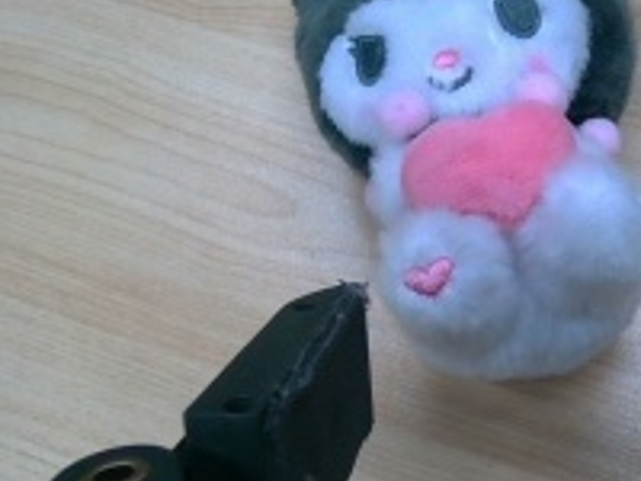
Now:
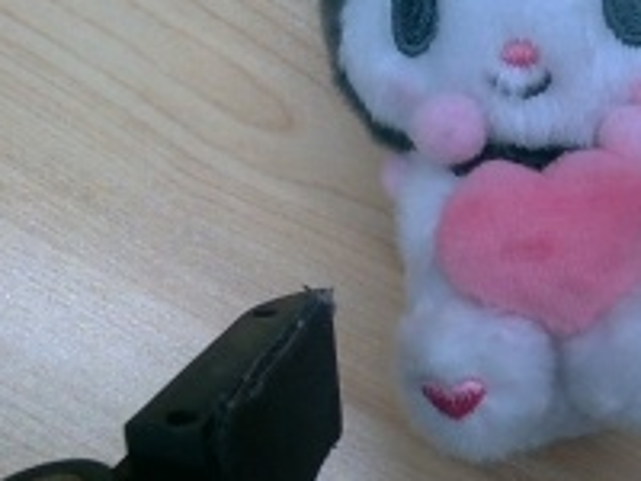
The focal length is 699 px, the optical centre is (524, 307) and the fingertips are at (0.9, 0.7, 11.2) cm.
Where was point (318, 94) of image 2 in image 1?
[314, 186]
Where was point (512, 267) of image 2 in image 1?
[459, 168]
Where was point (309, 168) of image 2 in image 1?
[310, 237]
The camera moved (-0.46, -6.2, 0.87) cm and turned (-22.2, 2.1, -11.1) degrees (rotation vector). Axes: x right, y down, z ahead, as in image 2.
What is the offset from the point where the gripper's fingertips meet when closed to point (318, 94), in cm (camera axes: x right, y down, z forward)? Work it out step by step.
Same point in image 1: (314, 186)
Lens distortion: small
With the camera's turn undone = (314, 186) rotated by (22.2, -2.1, 11.1) degrees = (308, -185)
Disparity in y = -185 - 94 = -279 px
Pixels from centre = -185 - 307 = -492 px
Depth = (focal length * move down - pixels from centre * move ahead) / disparity = (699 * (-6.2) - (-492) * 0.87) / (-279) = (-4333.8 - (-428.04)) / (-279) = -3905.76 / (-279) = 14.0 cm
Right of the camera = (x - centre x) * depth / focal length = (318 - 524) * 14.0 / 699 = -4.1 cm
Down from the camera = (y - centre y) * depth / focal length = (94 - 307) * 14.0 / 699 = -4.3 cm
From the fingertips = (right, down, depth) - fingertips = (-4.1, -4.3, 14.0) - (0.9, 0.7, 11.2) = (-5.0, -5.0, 2.8) cm
If I closed now, would that point be between the fingertips? no
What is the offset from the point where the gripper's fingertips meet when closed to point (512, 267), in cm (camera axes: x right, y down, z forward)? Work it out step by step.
Same point in image 1: (459, 168)
Lens distortion: small
With the camera's turn undone = (459, 168) rotated by (22.2, -2.1, 11.1) degrees = (482, -170)
Disparity in y = -170 - 267 = -437 px
Pixels from centre = -170 - 307 = -477 px
Depth = (focal length * move down - pixels from centre * move ahead) / disparity = (699 * (-6.2) - (-477) * 0.87) / (-437) = (-4333.8 - (-414.99)) / (-437) = -3918.81 / (-437) = 9.0 cm
Right of the camera = (x - centre x) * depth / focal length = (512 - 524) * 9.0 / 699 = -0.2 cm
Down from the camera = (y - centre y) * depth / focal length = (267 - 307) * 9.0 / 699 = -0.5 cm
From the fingertips = (right, down, depth) - fingertips = (-0.2, -0.5, 9.0) - (0.9, 0.7, 11.2) = (-1.1, -1.2, -2.2) cm
If I closed now, would that point be between the fingertips? maybe
